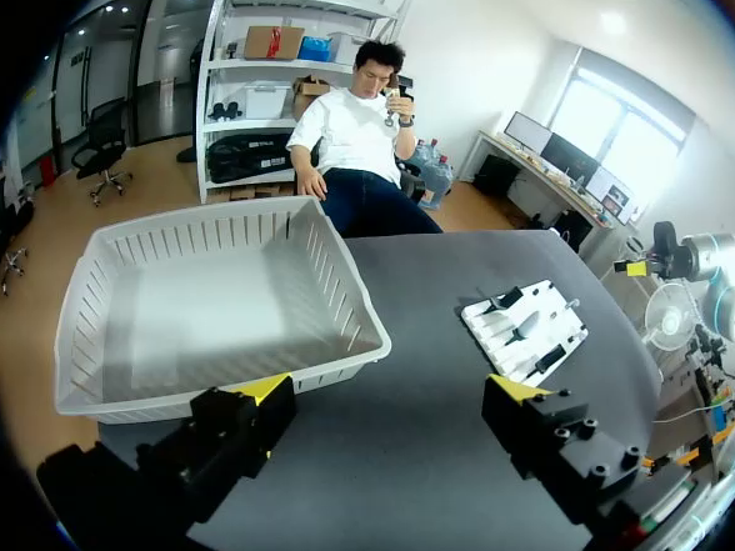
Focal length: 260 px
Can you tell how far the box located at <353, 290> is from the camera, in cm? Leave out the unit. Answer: 25.8
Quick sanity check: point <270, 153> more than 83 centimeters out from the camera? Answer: Yes
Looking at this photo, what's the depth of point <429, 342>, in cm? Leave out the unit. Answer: 31.5
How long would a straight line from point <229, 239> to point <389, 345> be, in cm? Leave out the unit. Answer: 26.4
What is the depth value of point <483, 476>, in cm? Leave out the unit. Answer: 19.8
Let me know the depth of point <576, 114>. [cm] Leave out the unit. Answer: 188.8
